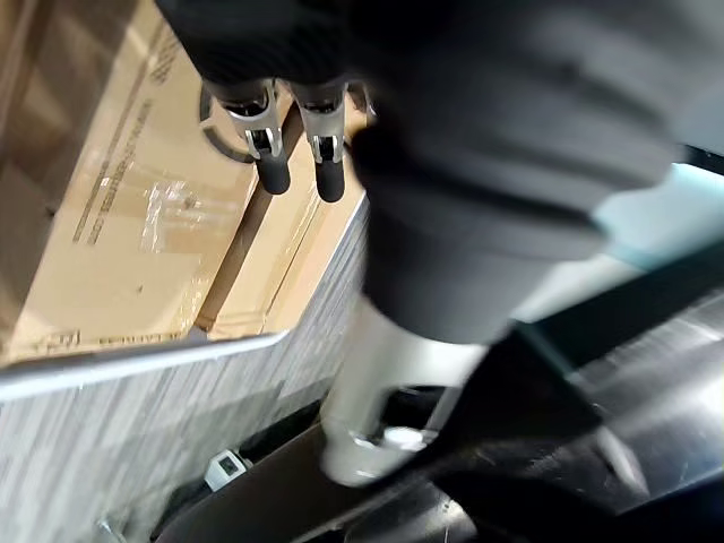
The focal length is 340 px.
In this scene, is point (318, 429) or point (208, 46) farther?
point (318, 429)

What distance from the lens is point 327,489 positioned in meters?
0.11

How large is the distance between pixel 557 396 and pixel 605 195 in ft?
0.19

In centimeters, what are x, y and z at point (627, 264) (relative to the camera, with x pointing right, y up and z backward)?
(6.8, 0.4, -9.2)

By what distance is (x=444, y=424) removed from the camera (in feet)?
0.33

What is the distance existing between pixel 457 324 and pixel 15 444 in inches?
43.24

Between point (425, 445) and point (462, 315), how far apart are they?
4.8 centimetres

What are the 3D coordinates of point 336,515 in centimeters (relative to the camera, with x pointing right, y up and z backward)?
(-1.2, -7.7, -11.2)

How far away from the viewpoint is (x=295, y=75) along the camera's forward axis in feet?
0.25

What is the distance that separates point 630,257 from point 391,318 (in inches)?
2.73

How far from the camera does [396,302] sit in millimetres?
76

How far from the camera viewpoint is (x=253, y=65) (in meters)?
0.08

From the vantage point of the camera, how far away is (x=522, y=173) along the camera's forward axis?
0.06 m

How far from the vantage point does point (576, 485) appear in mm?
96

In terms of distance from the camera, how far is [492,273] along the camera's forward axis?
2.61 inches

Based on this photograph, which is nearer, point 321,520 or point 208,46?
point 208,46

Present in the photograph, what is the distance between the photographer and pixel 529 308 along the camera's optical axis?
0.295 feet

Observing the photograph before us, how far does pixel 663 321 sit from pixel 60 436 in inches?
45.58

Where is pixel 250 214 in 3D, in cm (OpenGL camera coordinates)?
(-11.7, 6.3, -32.6)

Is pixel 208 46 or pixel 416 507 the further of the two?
pixel 416 507
